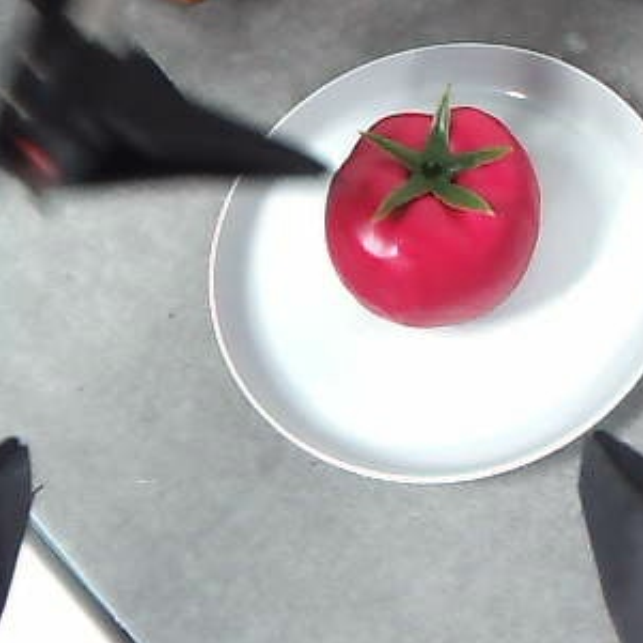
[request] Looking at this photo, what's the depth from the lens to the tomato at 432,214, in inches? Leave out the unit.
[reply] 12.8
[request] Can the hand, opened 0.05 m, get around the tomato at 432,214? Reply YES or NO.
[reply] NO
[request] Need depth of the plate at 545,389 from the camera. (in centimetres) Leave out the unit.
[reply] 34.9
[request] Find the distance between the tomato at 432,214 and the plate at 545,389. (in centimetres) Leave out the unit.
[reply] 8.0
